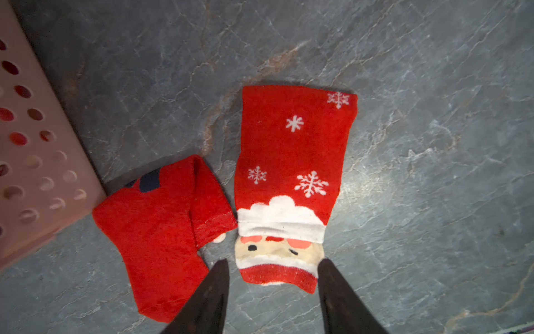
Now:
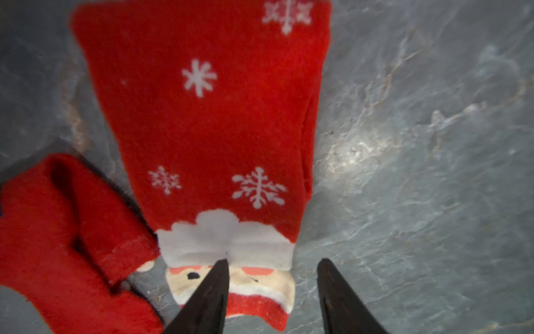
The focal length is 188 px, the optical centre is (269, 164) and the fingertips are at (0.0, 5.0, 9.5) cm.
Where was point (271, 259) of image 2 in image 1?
[310, 235]
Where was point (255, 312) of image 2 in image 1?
[292, 281]
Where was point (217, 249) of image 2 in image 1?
[275, 225]
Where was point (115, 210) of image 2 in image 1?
[215, 193]
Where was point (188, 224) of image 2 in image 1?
[263, 205]
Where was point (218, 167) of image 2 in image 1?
[290, 169]
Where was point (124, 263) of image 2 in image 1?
[210, 232]
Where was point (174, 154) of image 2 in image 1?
[268, 160]
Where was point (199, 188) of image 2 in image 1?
[276, 181]
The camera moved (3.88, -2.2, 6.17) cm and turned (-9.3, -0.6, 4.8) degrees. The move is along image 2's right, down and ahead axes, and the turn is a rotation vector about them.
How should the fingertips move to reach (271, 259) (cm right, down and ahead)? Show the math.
Same point in image 1: (310, 235)
Lens distortion: small
With the camera's turn undone = (310, 235) rotated by (9.3, 0.6, -4.8) degrees = (315, 198)
Shift in y = 198 − 259 = -61 px
Pixels from centre = 198 − 164 = 34 px
Depth = (focal length × move down − pixels from centre × move ahead) ÷ shift = (188 × (-2.2) − 34 × 6.17) ÷ (-61) = (-413.6 − 209.78) ÷ (-61) = -623.38 ÷ (-61) = 10.2 cm
Right of the camera ≈ 0.1 cm
Down from the camera ≈ 4.8 cm
From the fingertips = (right, down, depth) − fingertips = (0.1, 4.8, 10.2) − (0.0, 5.0, 9.5) = (0.1, -0.2, 0.7) cm
Would closing now pinch that exact spot? maybe
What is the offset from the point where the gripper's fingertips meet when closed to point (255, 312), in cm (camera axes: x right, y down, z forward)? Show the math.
Same point in image 1: (292, 281)
Lens distortion: small
With the camera's turn undone = (292, 281) rotated by (9.3, 0.6, -4.8) degrees = (300, 240)
Shift in y = 240 − 312 = -72 px
Pixels from centre = 240 − 164 = 76 px
Depth = (focal length × move down − pixels from centre × move ahead) ÷ shift = (188 × (-2.2) − 76 × 6.17) ÷ (-72) = (-413.6 − 468.92) ÷ (-72) = -882.52 ÷ (-72) = 12.3 cm
Right of the camera ≈ -0.9 cm
Down from the camera ≈ 9.1 cm
From the fingertips = (right, down, depth) − fingertips = (-0.9, 9.1, 12.3) − (0.0, 5.0, 9.5) = (-0.9, 4.1, 2.8) cm
Would closing now pinch that exact spot? no
